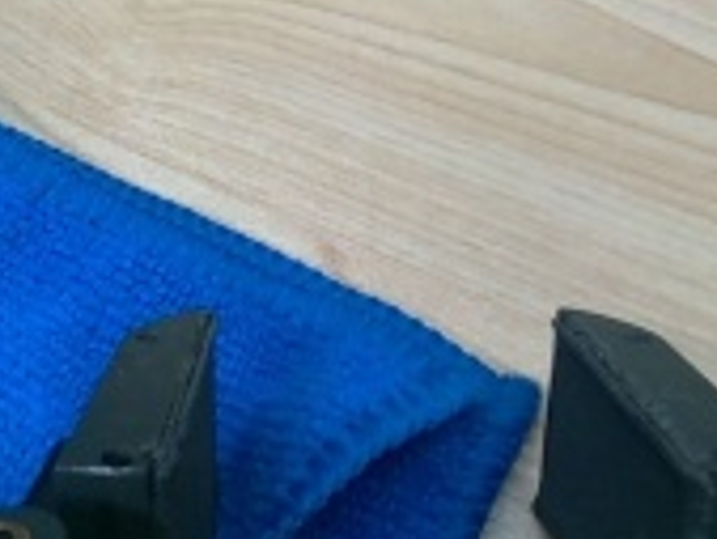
In this image, which is closer: the spot at pixel <591, 261> or the spot at pixel <91, 19>?
(a) the spot at pixel <591, 261>
(b) the spot at pixel <91, 19>
a
Determine whether the spot at pixel <345, 485> or the spot at pixel <566, 40> is closer to the camera.
(a) the spot at pixel <345, 485>
(b) the spot at pixel <566, 40>
a
what's the real distance the spot at pixel <566, 40> to the spot at pixel <345, 485>
(a) 84 mm
(b) 184 mm
(c) 883 mm
(d) 403 mm
a
How far away does the spot at pixel <608, 515> sit from the point where this was shot?
(a) 153 mm
(b) 80 mm
b
